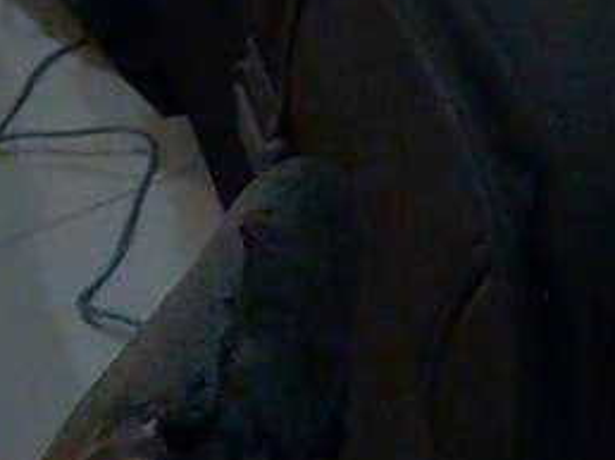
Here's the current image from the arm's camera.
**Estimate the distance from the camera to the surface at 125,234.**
39.5 in

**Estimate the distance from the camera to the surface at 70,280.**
38.7 in

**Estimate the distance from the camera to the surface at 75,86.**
44.7 in

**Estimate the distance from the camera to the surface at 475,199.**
10.7 in

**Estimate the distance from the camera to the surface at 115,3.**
40.8 in

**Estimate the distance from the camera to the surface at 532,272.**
10.9 in

